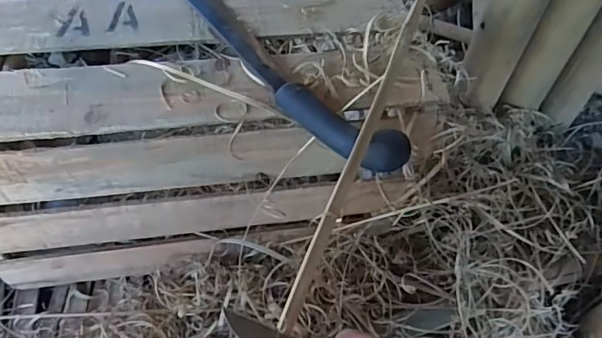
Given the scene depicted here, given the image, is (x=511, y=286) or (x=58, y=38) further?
(x=511, y=286)

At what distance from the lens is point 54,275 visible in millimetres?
675

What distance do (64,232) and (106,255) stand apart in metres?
0.099

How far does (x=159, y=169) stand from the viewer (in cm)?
52.8

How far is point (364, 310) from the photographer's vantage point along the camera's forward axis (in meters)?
0.665

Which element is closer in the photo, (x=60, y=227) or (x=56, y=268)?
(x=60, y=227)

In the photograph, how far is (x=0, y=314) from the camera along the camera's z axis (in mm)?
706

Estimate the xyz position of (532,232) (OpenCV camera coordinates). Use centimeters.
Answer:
(33.9, 9.3, 74.3)

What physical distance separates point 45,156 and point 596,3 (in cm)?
80.7

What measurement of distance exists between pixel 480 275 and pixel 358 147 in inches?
19.18

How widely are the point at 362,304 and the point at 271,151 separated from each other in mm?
268

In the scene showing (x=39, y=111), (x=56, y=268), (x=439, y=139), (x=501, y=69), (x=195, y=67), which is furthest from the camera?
(x=501, y=69)

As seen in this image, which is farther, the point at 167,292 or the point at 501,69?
the point at 501,69

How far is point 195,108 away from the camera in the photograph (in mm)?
497

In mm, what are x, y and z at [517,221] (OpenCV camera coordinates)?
(323, 79, 755)

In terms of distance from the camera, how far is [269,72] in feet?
1.699

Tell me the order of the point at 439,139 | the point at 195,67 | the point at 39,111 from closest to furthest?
the point at 39,111, the point at 195,67, the point at 439,139

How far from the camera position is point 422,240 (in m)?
0.754

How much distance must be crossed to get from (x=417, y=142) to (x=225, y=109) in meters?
0.224

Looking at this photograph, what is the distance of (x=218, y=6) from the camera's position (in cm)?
58.4

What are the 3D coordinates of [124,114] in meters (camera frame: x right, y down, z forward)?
(-0.184, -0.057, 0.484)

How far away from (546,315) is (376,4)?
0.478 m

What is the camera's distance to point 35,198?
52.8cm
